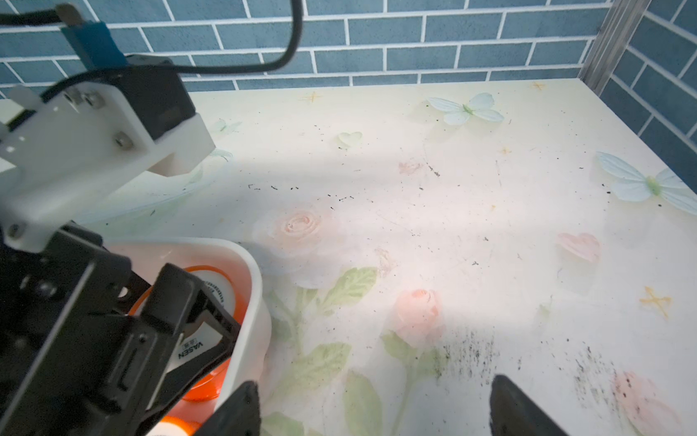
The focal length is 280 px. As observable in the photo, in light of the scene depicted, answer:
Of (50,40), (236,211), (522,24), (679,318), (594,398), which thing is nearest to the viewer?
(594,398)

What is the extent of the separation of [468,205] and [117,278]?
0.296 metres

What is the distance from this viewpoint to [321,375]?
0.208 metres

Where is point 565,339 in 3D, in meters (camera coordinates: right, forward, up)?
(0.172, 0.206, -0.090)

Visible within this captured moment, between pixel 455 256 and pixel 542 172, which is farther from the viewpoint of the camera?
pixel 542 172

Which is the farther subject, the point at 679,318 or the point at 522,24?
the point at 522,24

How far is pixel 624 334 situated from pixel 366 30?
0.500 m

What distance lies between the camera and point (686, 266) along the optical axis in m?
0.235

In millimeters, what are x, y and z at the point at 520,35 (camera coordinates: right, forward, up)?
(291, 462, 285)

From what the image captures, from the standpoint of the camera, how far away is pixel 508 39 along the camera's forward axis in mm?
467

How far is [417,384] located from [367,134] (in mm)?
313

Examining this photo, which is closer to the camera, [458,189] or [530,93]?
[458,189]

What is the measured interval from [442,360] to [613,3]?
583 mm

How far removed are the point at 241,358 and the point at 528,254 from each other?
10.17 inches

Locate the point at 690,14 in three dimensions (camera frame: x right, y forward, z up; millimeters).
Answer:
(442, 340, 246)

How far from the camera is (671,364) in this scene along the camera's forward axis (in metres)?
0.186

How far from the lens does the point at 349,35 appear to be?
48.2 cm

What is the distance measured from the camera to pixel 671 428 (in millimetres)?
164

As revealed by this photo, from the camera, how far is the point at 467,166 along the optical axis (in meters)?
0.348

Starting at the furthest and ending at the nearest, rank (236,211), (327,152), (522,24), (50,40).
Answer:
(50,40) → (522,24) → (327,152) → (236,211)

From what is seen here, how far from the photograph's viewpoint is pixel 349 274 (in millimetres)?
262

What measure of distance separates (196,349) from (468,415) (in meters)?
0.182

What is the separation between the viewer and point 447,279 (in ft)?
0.817
